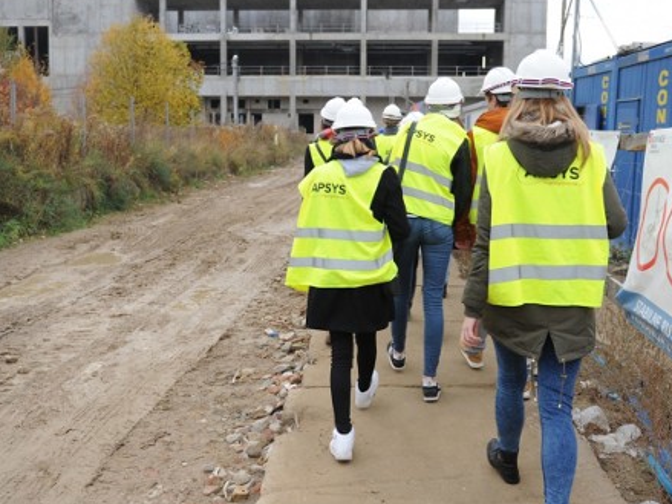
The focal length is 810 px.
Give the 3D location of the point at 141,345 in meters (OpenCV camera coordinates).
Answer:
(-1.70, 0.82, 7.12)

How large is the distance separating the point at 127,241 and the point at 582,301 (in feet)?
35.1

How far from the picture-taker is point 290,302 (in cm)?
885

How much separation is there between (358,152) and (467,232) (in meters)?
1.36

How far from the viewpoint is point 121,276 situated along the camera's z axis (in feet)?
33.4

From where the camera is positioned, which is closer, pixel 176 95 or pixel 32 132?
pixel 32 132

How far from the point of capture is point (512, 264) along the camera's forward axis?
128 inches

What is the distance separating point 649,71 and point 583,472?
7.58m

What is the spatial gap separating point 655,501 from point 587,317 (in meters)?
1.20

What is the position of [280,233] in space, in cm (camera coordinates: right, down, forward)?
(-97, -32, 1426)

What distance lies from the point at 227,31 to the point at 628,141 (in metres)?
63.6

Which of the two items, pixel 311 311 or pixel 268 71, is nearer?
pixel 311 311

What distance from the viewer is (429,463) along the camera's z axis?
167 inches

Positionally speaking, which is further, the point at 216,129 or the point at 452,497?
the point at 216,129

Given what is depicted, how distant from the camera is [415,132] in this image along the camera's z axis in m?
5.14

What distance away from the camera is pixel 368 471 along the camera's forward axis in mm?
4183

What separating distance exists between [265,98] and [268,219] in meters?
53.5

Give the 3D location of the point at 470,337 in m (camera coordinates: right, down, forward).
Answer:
(0.70, 0.45, 4.26)

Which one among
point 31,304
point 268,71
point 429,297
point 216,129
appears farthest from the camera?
point 268,71

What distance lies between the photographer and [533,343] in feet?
10.6

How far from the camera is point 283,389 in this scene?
5821 mm

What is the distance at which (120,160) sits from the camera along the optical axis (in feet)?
59.2

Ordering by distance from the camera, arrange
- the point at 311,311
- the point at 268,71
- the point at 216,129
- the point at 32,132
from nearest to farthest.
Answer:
the point at 311,311, the point at 32,132, the point at 216,129, the point at 268,71
